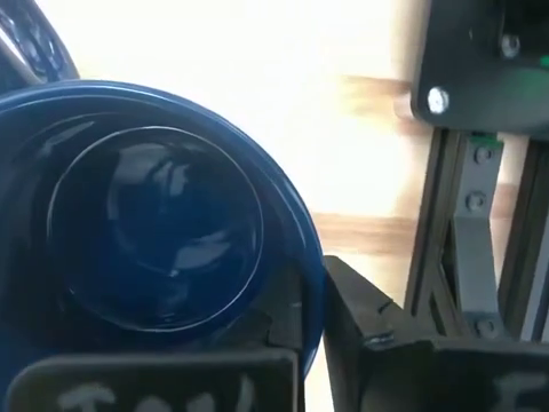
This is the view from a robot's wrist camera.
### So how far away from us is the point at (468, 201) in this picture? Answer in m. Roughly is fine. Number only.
0.18

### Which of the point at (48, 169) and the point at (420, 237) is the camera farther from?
point at (420, 237)

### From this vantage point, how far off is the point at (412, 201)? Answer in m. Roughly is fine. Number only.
0.19

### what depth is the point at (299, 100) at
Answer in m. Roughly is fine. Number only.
0.17

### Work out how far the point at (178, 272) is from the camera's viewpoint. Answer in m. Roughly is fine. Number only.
0.15

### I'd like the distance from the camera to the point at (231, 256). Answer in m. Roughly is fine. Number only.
0.15

